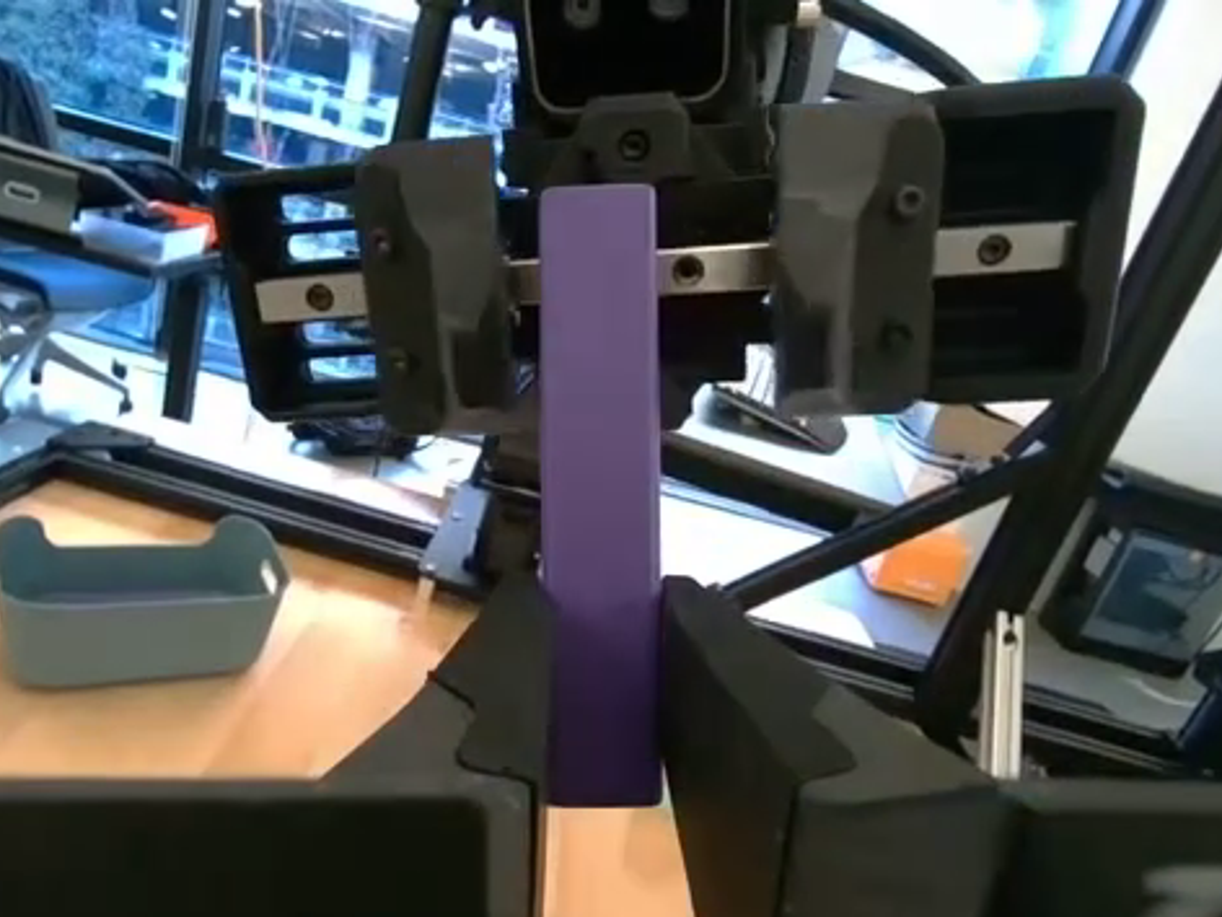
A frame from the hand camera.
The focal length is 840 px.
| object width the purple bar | 0.5 in. |
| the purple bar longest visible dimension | 3.0 in. |
